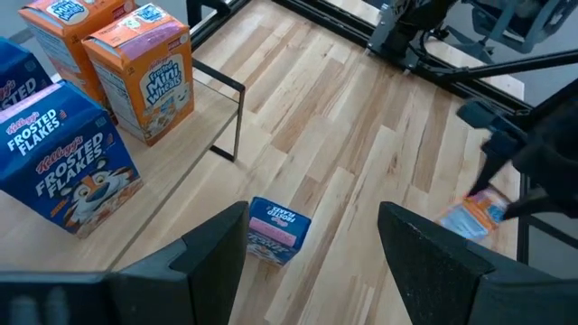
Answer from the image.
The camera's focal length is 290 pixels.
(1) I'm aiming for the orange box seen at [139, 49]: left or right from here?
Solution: left
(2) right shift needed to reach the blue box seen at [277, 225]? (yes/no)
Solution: no
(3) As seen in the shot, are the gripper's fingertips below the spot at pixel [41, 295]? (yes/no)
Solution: no
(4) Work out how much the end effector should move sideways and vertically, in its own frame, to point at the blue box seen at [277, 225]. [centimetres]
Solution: left by 2.6 cm, down by 12.0 cm
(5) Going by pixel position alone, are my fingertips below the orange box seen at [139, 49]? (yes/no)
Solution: yes
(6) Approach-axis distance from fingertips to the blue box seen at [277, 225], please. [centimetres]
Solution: 18.8 cm
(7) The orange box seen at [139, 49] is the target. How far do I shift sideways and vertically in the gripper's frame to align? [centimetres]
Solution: left by 12.7 cm, up by 6.3 cm
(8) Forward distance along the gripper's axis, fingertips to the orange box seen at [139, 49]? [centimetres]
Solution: 14.3 cm
